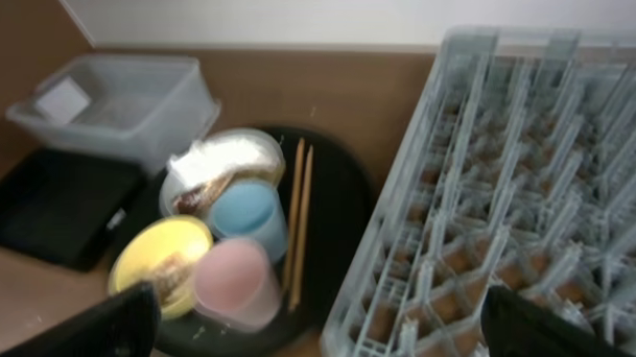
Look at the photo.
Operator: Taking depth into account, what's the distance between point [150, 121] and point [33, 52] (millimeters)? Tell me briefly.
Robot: From point [150, 121] to point [33, 52] it is 631 millimeters.
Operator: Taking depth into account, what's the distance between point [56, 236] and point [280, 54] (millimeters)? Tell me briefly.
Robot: From point [56, 236] to point [280, 54] it is 528 millimeters.
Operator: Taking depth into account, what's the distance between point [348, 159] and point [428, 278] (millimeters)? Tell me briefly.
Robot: From point [348, 159] to point [428, 278] it is 223 millimeters.
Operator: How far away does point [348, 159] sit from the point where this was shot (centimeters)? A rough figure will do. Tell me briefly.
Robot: The distance from the camera to point [348, 159] is 49 centimeters.
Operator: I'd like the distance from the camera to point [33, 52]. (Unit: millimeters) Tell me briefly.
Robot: The camera is separated from point [33, 52] by 849 millimeters.
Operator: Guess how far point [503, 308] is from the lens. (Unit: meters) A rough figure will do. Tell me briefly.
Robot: In camera coordinates, point [503, 308] has a depth of 0.08 meters.
